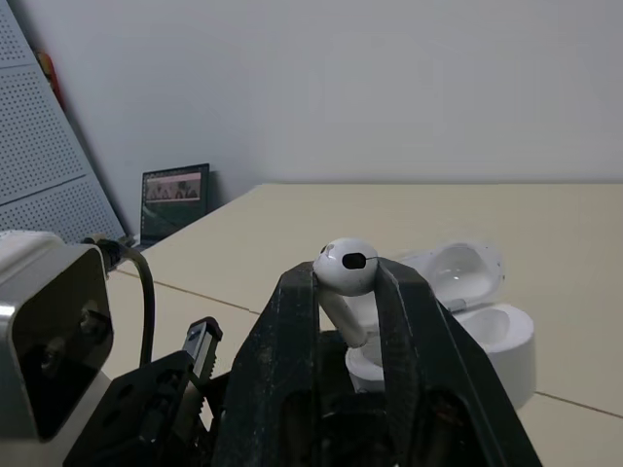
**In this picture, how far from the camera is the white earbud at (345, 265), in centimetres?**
about 9.6 centimetres

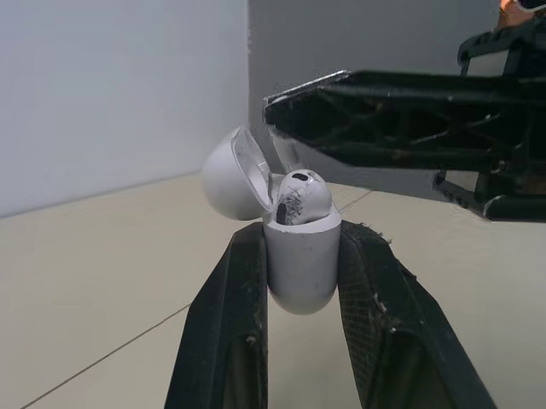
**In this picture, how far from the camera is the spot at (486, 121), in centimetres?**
about 8.9 centimetres

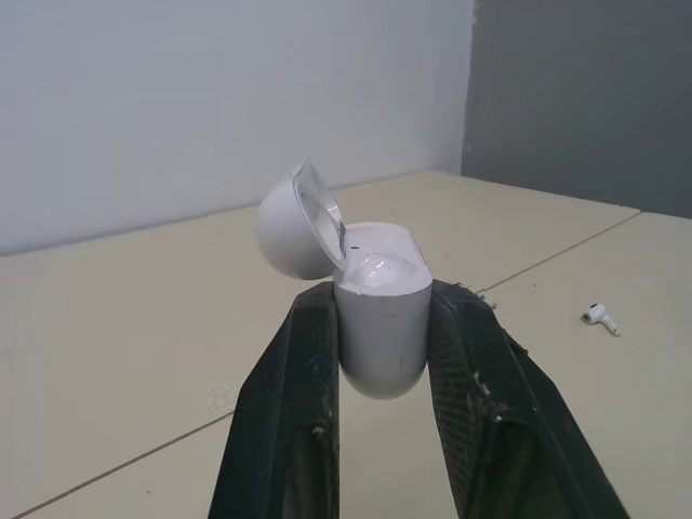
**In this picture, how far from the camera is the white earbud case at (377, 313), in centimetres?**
about 8.0 centimetres

